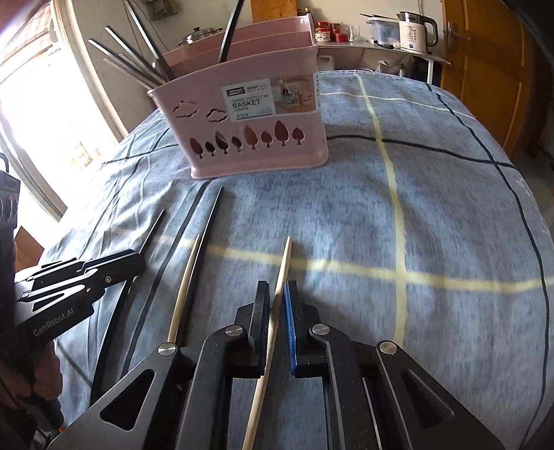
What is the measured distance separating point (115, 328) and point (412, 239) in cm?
23.6

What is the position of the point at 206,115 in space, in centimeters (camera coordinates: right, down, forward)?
(-6.0, -9.5, 16.2)

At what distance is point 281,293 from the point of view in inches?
4.84

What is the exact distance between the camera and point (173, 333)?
0.386 feet

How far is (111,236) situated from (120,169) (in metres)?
0.172

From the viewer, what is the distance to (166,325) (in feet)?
0.405

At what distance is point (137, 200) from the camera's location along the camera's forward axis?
8.53 inches

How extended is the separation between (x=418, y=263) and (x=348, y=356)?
0.088 m

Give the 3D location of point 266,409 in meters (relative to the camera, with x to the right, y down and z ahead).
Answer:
(-0.005, 0.098, 0.085)

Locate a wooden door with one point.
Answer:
(488, 61)

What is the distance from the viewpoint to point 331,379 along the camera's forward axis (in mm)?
52

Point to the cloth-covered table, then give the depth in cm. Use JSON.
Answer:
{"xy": [434, 226], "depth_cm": 12.7}

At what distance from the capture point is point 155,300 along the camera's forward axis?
0.449 feet

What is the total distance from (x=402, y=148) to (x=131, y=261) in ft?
0.889

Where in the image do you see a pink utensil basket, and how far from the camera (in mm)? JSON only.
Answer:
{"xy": [248, 131], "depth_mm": 175}

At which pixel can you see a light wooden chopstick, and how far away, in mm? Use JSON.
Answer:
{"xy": [282, 268], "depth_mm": 133}

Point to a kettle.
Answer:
(415, 31)

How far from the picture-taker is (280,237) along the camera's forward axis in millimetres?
150

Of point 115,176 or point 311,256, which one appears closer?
point 311,256

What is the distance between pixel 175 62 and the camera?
15.8 centimetres

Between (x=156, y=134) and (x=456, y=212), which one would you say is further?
(x=156, y=134)

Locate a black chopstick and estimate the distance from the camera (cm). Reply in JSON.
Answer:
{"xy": [211, 222], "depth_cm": 17.1}

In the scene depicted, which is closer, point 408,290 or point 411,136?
point 408,290
